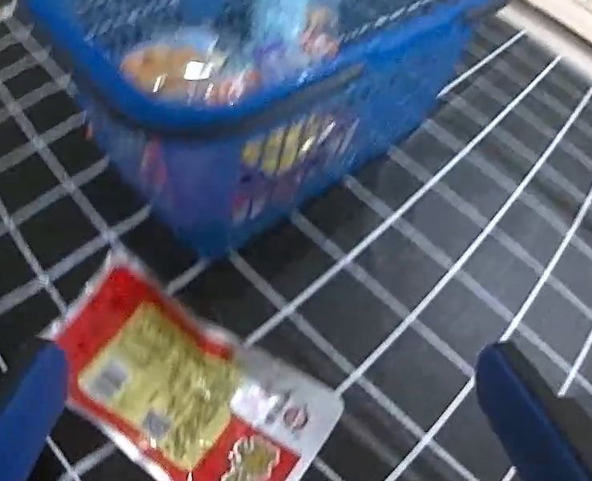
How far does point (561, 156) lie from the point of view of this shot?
roughly 37 centimeters
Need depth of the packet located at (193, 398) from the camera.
roughly 23 centimeters
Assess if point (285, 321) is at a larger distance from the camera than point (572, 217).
no
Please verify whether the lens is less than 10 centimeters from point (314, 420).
no
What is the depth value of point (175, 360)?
roughly 24 centimeters
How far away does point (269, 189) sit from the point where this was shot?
roughly 24 centimeters
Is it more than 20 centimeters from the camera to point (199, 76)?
yes
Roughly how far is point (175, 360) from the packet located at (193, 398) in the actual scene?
roughly 2 centimeters
